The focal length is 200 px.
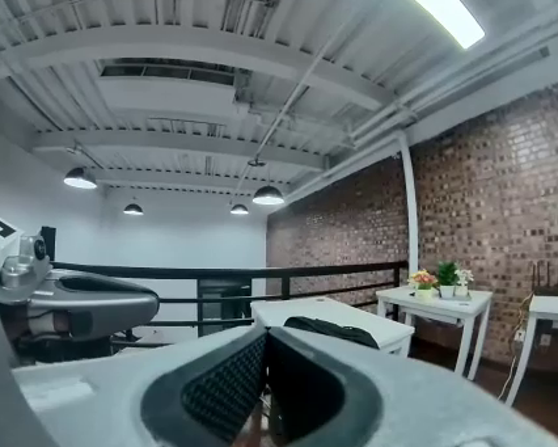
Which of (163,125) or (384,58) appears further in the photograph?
(163,125)

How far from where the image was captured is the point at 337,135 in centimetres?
265.7

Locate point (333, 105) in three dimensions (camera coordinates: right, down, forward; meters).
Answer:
(0.715, -1.524, 2.319)

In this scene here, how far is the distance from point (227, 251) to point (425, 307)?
16.474ft

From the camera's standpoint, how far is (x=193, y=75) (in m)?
1.541

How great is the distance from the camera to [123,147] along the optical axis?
2444mm

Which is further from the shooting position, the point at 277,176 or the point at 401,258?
the point at 277,176

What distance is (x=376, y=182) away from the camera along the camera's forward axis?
2.662 meters

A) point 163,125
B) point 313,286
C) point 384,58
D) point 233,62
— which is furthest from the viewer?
point 313,286

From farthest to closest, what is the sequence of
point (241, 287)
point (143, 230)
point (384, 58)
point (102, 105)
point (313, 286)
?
point (241, 287)
point (143, 230)
point (313, 286)
point (102, 105)
point (384, 58)

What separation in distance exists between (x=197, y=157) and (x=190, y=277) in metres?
3.187

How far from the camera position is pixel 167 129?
2661mm

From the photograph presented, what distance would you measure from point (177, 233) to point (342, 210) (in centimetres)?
429.4

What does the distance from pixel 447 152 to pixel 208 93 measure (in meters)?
2.500

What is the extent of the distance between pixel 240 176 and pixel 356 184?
2.943 meters

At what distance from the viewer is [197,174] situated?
456.2cm

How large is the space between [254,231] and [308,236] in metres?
2.023

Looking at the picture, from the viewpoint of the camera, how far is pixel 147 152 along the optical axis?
131.32 inches

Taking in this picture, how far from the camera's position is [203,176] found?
15.129 feet

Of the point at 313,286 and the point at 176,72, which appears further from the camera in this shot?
the point at 313,286

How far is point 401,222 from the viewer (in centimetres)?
225.5

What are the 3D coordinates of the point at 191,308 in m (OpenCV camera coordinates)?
(-2.412, 2.383, 4.962)

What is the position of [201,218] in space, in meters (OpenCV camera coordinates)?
(-2.209, -0.153, 5.366)
